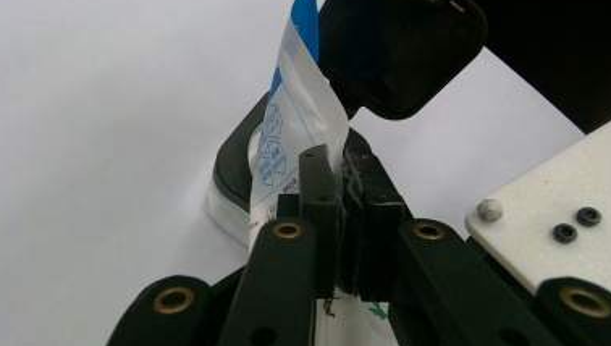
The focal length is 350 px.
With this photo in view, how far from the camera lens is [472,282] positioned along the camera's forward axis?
6.0 cm

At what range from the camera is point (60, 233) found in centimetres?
20.8

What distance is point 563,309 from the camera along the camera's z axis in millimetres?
58

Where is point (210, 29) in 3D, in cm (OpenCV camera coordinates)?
(-8.0, -12.1, 29.4)

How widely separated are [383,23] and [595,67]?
1.800 feet

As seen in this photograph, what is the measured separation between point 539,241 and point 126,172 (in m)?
0.23

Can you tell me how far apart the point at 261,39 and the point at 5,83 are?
0.19m

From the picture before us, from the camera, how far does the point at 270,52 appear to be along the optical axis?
306 mm

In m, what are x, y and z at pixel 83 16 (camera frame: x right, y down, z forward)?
(-0.168, -0.118, 0.261)

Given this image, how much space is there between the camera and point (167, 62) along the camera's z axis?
27.1cm

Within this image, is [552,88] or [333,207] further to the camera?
[552,88]

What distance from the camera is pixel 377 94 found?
0.19 meters

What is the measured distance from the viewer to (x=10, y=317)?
0.19m

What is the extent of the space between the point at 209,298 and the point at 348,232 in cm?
4.2

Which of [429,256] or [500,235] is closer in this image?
[429,256]

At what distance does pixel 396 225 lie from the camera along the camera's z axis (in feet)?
0.27

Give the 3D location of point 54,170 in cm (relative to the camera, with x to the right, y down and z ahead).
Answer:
(-15.9, -0.2, 21.9)

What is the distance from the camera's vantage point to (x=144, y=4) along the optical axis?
0.925 ft

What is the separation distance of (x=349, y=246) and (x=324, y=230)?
0.01 metres

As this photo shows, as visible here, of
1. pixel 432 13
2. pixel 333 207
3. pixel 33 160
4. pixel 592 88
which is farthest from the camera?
pixel 592 88

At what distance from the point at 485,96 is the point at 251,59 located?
0.836 feet

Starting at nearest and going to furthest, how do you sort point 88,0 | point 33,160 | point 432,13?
point 432,13, point 33,160, point 88,0

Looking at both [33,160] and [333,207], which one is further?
[33,160]
